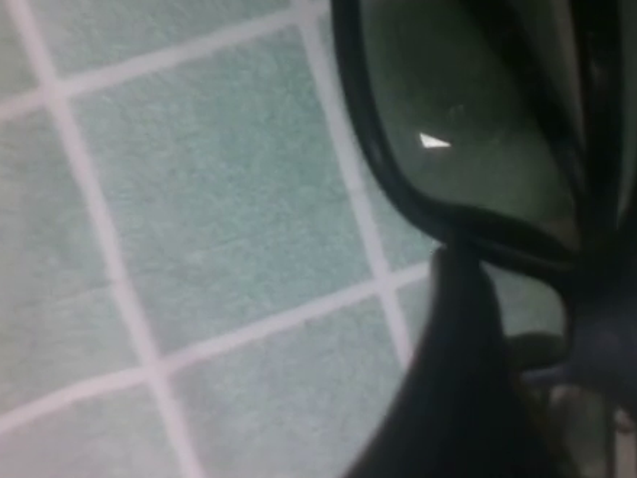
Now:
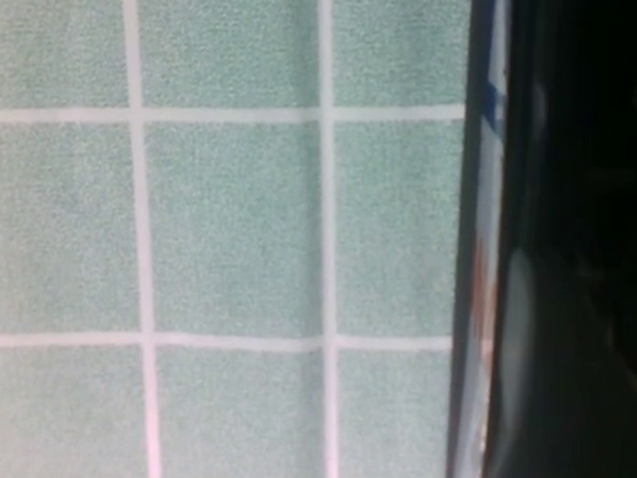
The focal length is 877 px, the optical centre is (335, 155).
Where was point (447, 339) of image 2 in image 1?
out of view
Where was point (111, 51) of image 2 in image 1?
out of view
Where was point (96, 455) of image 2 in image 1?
out of view
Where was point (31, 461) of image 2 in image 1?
out of view
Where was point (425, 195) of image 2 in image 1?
out of view
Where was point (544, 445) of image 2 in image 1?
on the gripper
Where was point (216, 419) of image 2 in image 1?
out of view
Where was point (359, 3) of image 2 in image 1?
out of view
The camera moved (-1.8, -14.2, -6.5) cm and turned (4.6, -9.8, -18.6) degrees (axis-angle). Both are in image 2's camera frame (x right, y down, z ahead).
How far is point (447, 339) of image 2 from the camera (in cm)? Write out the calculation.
Match in image 1: out of view, so can't triangulate
Estimated depth ≈ 18.1 cm
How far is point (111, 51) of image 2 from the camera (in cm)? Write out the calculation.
Match in image 1: out of view, so can't triangulate
Estimated depth ≈ 17.6 cm
